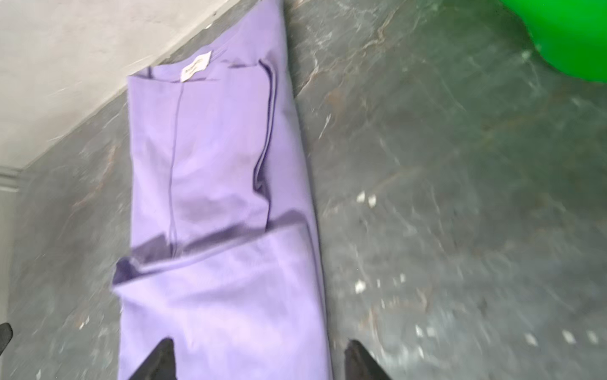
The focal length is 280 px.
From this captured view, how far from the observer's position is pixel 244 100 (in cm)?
24.2

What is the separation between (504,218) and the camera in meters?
0.16

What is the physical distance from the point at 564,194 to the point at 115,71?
44.4 centimetres

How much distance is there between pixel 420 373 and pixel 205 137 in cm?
23.2

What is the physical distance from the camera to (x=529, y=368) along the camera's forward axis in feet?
0.50

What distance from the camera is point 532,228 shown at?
0.16 m

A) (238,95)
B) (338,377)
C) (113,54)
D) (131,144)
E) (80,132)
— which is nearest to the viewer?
(338,377)

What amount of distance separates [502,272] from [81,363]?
0.42 meters

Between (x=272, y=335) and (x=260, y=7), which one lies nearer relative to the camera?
(x=272, y=335)

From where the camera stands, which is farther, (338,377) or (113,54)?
(113,54)

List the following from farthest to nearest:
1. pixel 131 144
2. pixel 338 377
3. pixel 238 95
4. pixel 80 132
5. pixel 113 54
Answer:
pixel 80 132 → pixel 113 54 → pixel 131 144 → pixel 238 95 → pixel 338 377

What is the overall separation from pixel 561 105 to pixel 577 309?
0.09m

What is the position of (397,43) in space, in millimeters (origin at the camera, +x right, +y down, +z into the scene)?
(61, -92, 201)

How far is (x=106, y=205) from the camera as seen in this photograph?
324mm

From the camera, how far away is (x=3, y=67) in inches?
11.70

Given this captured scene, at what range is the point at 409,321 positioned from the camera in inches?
6.87

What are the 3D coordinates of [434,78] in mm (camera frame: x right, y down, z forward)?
(78, -64, 189)

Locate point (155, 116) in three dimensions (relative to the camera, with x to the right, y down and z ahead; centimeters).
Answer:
(-16.3, -7.5, 28.9)

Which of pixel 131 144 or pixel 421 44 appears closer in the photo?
pixel 421 44

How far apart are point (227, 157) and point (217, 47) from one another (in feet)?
0.37

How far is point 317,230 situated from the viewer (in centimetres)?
20.5

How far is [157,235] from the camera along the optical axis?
0.27 metres

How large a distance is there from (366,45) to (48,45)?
1.161 ft
